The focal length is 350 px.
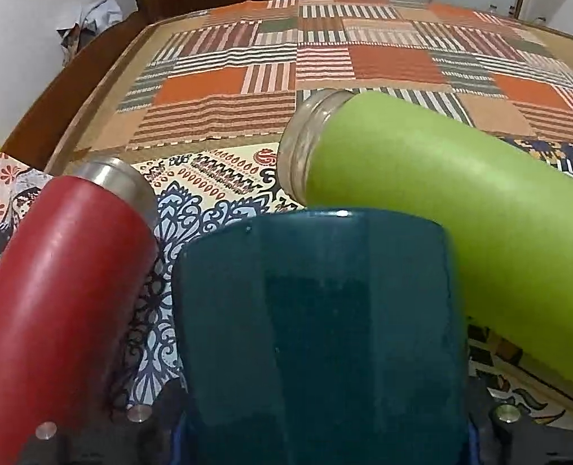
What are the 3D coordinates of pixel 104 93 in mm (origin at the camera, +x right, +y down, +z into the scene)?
(-430, -325, 680)

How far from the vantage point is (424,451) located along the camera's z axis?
0.179ft

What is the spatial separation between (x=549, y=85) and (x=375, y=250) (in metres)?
0.88

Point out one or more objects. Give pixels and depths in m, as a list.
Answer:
- green bottle (510, 253): 0.083 m
- dark teal cup (324, 366): 0.056 m
- red flask (53, 299): 0.090 m

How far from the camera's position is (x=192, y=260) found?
0.07 meters

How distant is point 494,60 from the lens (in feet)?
2.15

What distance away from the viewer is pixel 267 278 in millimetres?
59

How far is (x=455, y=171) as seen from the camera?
0.304 ft

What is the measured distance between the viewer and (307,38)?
726 millimetres

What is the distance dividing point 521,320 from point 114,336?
5.34 inches

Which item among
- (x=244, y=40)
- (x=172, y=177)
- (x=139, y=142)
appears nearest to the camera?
(x=172, y=177)

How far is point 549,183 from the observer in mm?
83

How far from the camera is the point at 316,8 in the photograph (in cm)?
88.0

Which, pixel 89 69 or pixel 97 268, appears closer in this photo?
pixel 97 268

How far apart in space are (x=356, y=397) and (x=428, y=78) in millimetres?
676

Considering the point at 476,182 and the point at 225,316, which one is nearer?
the point at 225,316

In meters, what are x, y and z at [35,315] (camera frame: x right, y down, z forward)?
(-0.078, 0.023, 0.084)

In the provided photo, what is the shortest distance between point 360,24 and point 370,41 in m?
0.13
